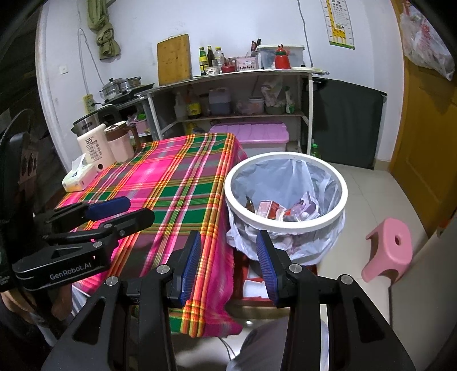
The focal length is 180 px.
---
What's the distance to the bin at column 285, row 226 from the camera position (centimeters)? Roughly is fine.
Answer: 24 centimeters
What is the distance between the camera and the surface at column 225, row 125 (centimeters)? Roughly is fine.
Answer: 124 centimeters
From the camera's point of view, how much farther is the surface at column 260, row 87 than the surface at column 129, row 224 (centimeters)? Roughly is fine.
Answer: 105 centimeters
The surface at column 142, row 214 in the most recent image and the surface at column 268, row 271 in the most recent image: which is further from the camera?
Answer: the surface at column 142, row 214 in the most recent image
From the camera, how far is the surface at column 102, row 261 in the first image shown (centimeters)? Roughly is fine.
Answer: 9 centimeters
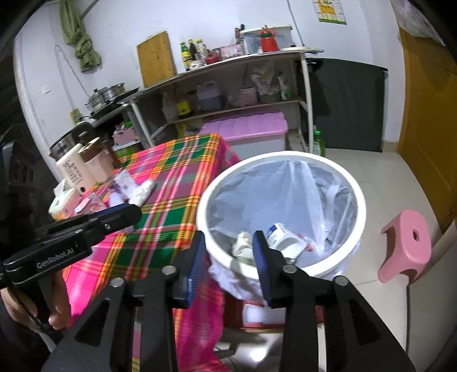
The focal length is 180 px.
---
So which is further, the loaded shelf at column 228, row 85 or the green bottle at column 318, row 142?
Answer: the loaded shelf
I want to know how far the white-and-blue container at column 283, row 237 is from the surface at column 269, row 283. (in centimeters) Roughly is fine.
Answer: 22 centimeters
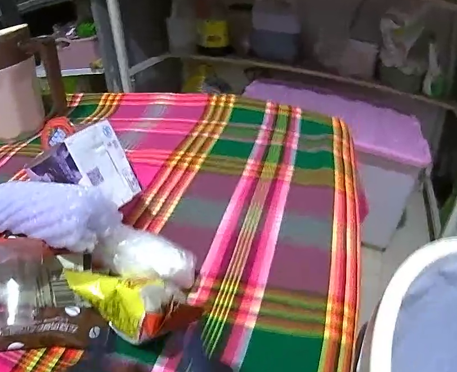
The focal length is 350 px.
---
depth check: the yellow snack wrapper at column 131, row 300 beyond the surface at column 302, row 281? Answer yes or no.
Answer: no
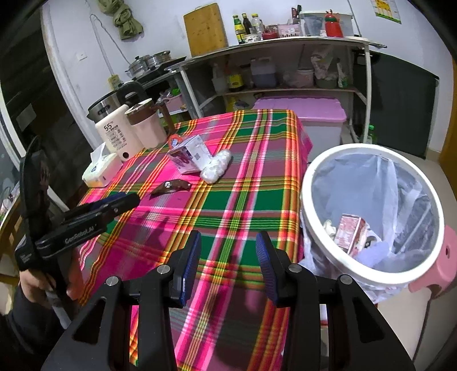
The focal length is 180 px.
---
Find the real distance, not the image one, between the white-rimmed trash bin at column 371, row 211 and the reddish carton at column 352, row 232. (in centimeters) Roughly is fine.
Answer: 13 centimeters
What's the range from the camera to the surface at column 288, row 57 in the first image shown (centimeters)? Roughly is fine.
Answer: 78 centimeters
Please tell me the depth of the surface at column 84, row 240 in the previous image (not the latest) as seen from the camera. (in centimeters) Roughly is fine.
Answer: 15 centimeters
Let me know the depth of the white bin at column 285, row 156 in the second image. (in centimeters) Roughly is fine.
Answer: 31 centimeters
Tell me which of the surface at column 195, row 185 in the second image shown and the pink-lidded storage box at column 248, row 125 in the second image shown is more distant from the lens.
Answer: the pink-lidded storage box at column 248, row 125 in the second image shown
